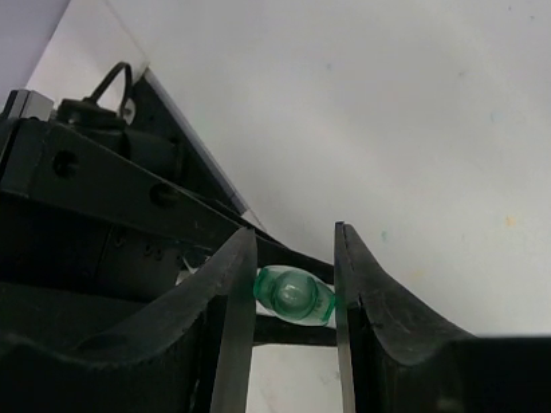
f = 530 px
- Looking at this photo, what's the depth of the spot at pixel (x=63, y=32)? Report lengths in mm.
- 641 mm
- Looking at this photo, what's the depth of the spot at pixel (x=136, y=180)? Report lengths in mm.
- 168 mm
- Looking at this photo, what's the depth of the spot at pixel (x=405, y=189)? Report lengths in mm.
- 347 mm
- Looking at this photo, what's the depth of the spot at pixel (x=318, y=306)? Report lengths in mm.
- 163 mm
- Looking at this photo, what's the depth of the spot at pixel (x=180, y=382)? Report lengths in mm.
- 68 mm
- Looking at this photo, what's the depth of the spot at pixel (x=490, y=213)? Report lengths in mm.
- 311 mm
